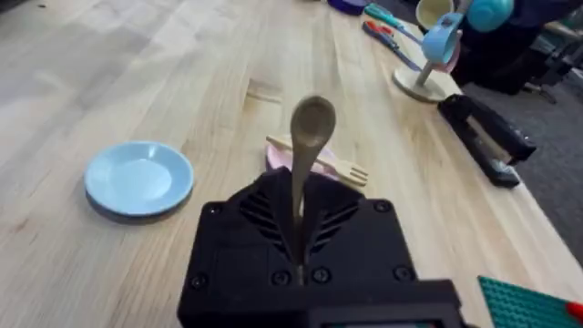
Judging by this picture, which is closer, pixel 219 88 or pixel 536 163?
pixel 219 88

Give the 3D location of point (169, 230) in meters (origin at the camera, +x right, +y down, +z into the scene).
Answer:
(-0.095, 0.053, 0.251)

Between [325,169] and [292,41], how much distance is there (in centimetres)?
33.4

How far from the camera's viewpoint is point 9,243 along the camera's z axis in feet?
0.688

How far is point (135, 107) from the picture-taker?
1.108ft

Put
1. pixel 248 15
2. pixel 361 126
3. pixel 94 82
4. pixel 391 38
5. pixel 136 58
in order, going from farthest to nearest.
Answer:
pixel 391 38 → pixel 248 15 → pixel 361 126 → pixel 136 58 → pixel 94 82

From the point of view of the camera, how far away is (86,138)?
29.0 centimetres

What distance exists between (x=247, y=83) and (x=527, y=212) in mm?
398

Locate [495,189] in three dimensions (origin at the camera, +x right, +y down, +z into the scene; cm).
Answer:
(26.5, 4.0, 44.1)

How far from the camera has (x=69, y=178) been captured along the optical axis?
10.12 inches

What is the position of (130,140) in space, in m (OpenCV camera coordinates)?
(-0.150, -0.017, 0.304)

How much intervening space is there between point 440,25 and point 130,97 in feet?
1.486

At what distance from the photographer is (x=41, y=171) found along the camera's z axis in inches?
9.98

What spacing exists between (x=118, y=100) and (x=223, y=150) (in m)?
0.119

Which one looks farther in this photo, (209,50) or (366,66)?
(366,66)

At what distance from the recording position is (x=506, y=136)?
0.447 metres

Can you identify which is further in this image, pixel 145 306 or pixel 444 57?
pixel 444 57

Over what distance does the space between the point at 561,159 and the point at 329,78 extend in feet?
8.426

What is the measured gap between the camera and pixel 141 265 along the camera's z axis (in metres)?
0.226

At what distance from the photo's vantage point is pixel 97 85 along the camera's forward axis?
1.134 ft

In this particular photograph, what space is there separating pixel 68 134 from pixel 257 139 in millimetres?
171

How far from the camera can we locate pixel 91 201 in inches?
9.62

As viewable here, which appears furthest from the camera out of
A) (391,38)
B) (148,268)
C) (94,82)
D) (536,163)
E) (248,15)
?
(536,163)
